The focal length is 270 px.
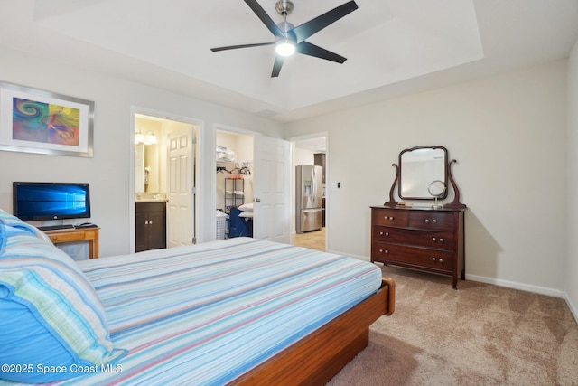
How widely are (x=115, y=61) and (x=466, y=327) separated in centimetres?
411

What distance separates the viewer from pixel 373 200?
4.16 metres

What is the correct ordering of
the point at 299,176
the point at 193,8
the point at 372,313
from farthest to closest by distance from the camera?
the point at 299,176, the point at 193,8, the point at 372,313

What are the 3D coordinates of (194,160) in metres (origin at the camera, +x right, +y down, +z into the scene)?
(-1.43, -0.49, 4.12)

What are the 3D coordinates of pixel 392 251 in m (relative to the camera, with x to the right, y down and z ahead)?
(1.30, 0.74, 3.43)

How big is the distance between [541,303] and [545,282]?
38cm

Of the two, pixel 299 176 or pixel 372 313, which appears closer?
pixel 372 313

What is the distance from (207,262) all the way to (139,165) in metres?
4.54

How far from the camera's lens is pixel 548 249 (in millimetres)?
2859

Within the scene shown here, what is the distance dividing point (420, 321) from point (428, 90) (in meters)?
2.90

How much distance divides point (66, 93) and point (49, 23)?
0.81m

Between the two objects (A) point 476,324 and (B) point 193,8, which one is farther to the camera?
(B) point 193,8

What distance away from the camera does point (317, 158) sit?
8570 mm

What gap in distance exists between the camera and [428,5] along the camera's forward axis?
261 centimetres

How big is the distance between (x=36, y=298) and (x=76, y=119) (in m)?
2.99

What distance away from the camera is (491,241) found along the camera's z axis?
3182 mm

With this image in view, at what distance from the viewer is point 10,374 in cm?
67

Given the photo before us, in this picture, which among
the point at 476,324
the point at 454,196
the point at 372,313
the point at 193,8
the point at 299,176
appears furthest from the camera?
the point at 299,176

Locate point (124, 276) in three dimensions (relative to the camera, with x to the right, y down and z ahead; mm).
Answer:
(-898, 453, 1485)

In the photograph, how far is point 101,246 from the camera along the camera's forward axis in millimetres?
3115

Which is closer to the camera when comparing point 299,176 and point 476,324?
point 476,324

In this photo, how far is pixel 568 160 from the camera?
2.69 meters

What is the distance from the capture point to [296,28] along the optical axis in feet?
7.59
